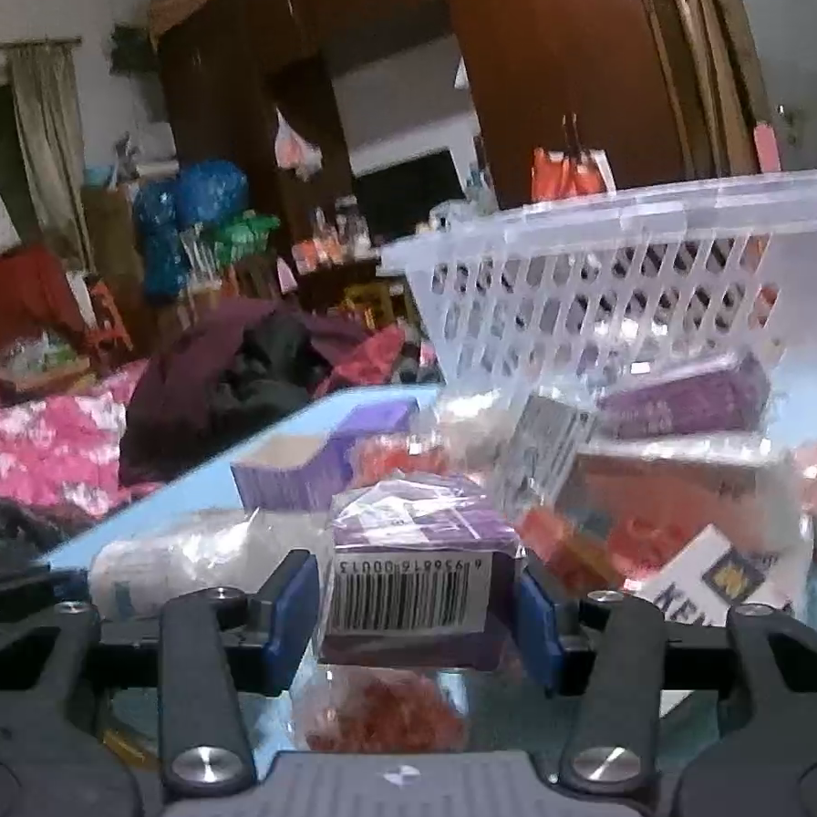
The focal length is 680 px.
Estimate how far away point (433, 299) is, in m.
0.40
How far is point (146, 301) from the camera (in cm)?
349.8
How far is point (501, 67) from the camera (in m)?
2.42
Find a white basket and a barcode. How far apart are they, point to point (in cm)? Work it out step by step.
White basket: at (659, 274), depth ≈ 30.1 cm
Barcode: at (386, 591), depth ≈ 12.3 cm
Offset across the image ≈ 15.3 cm
Depth offset = 30.1 − 12.3 = 17.8 cm
Distance = √(offset across the image² + depth offset²) = √(15.3² + 17.8²) = 23.5 cm
